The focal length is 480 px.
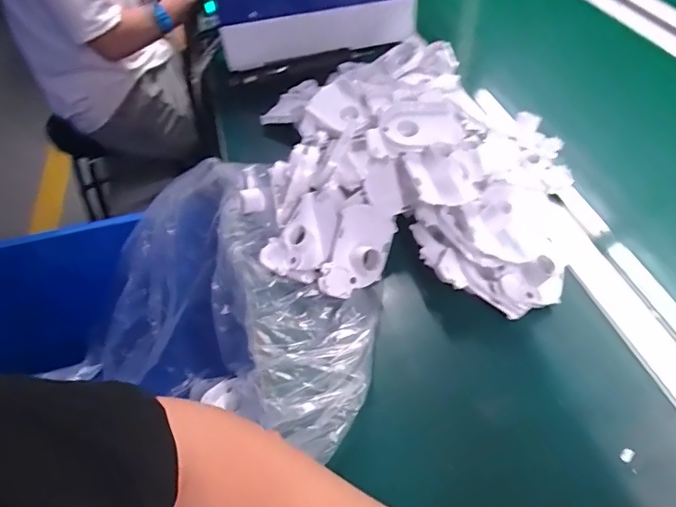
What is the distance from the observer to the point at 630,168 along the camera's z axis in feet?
4.741

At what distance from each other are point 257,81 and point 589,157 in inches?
45.63

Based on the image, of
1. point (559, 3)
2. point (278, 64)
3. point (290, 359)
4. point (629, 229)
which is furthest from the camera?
point (629, 229)

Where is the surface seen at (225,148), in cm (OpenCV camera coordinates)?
(-17.5, -16.3, 75.2)

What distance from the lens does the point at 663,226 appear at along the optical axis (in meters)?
1.545

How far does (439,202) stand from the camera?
1.570ft

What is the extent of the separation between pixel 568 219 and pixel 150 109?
926mm

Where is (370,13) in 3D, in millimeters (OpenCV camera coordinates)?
(53, -383, 760)

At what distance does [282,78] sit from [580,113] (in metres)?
1.054

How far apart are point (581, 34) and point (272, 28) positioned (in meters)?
0.950

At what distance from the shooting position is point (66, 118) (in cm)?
105.5

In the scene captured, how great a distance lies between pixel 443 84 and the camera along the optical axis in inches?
27.97

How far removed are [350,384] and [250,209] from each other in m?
0.230

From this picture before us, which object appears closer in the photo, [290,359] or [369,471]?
[369,471]

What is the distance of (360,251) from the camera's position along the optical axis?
49.4 cm

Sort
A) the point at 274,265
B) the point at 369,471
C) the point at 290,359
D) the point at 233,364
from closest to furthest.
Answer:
the point at 369,471 < the point at 290,359 < the point at 274,265 < the point at 233,364

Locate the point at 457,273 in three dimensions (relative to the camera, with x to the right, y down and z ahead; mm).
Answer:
(118, 20, 466)

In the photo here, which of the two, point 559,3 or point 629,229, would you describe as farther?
point 629,229

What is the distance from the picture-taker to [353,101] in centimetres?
58.3

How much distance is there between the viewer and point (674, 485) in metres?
0.364

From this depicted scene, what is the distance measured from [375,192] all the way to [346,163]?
4.5cm

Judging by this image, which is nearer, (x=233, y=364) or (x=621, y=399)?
(x=621, y=399)

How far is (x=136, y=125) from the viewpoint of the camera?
111.5 cm
